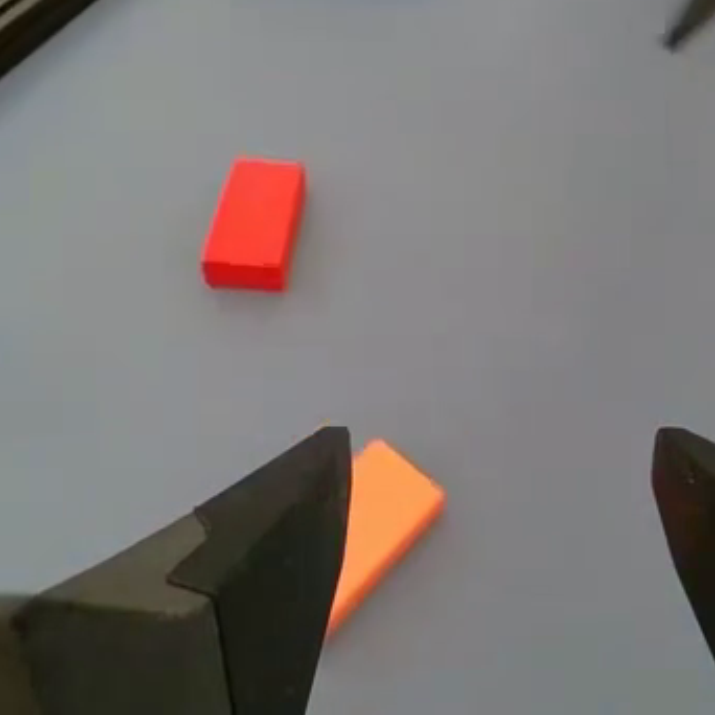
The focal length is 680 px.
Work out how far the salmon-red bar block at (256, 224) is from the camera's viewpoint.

270 mm.

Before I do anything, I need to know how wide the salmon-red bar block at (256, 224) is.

33 mm.

